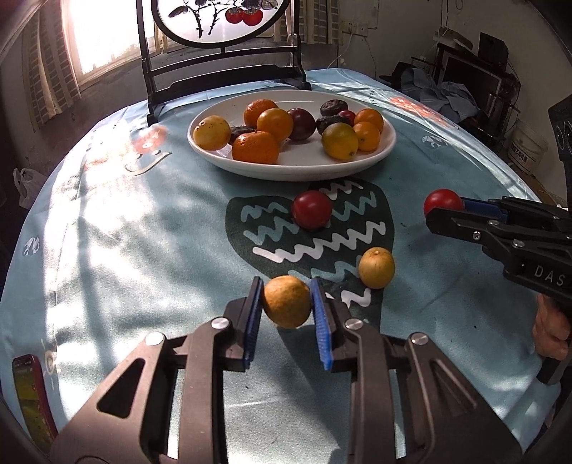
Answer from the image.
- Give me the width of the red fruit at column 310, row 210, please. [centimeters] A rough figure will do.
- 3 cm
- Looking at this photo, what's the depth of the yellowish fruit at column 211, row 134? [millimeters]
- 190 mm
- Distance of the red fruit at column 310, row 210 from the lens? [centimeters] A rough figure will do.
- 16 cm
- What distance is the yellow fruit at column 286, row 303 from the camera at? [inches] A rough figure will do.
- 4 in
